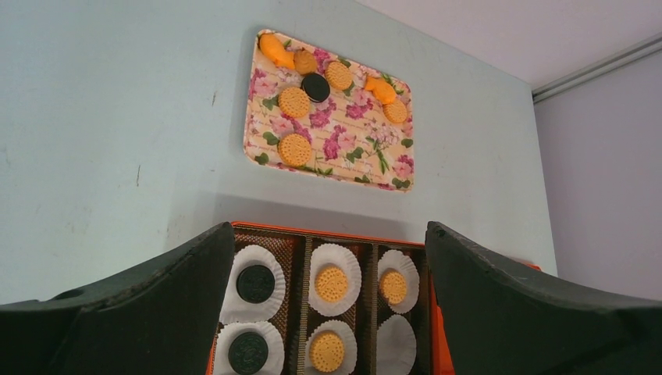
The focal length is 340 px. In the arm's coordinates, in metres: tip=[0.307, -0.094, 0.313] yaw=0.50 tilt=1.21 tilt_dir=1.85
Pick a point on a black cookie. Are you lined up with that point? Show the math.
Black cookie: at (249, 348)
Going straight down, the gripper lands at: (209, 261)
Error right in the image ≈ 0.052 m
Error up in the image ≈ -0.099 m
Image right, in the arm's axes = (cos(yaw), sin(yaw)) = (cos(0.50), sin(0.50)) = (0.878, 0.479)
Image up, in the arm's axes = (-sin(yaw), cos(yaw)) = (-0.479, 0.878)
Move = error right × image right + error up × image up = 0.052 × (0.878, 0.479) + (-0.099) × (-0.479, 0.878) = (0.093, -0.062) m
New position = tip + move = (0.307, -0.094) + (0.093, -0.062) = (0.400, -0.156) m
Length of the move = √(0.093² + (-0.062)²) = 0.112 m
Lined up (within 0.02 m)? 0.112 ≥ 0.02, so no
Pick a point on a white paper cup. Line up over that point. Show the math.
White paper cup: at (240, 312)
Going straight down, the gripper lands at: (209, 261)
Error right in the image ≈ 0.039 m
Error up in the image ≈ -0.059 m
Image right, in the arm's axes = (cos(yaw), sin(yaw)) = (cos(0.50), sin(0.50)) = (0.878, 0.479)
Image up, in the arm's axes = (-sin(yaw), cos(yaw)) = (-0.479, 0.878)
Move = error right × image right + error up × image up = 0.039 × (0.878, 0.479) + (-0.059) × (-0.479, 0.878) = (0.063, -0.033) m
New position = tip + move = (0.307, -0.094) + (0.063, -0.033) = (0.370, -0.127) m
Length of the move = √(0.063² + (-0.033)²) = 0.071 m
Lined up already (within 0.02 m)? 0.071 ≥ 0.02, so no
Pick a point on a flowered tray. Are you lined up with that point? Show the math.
Flowered tray: at (361, 144)
Going straight down, the gripper lands at: (209, 261)
Error right in the image ≈ 0.223 m
Error up in the image ≈ 0.193 m
Image right, in the arm's axes = (cos(yaw), sin(yaw)) = (cos(0.50), sin(0.50)) = (0.878, 0.479)
Image up, in the arm's axes = (-sin(yaw), cos(yaw)) = (-0.479, 0.878)
Move = error right × image right + error up × image up = 0.223 × (0.878, 0.479) + 0.193 × (-0.479, 0.878) = (0.103, 0.276) m
New position = tip + move = (0.307, -0.094) + (0.103, 0.276) = (0.410, 0.182) m
Length of the move = √(0.103² + 0.276²) = 0.295 m
Lined up (within 0.02 m)? 0.295 ≥ 0.02, so no
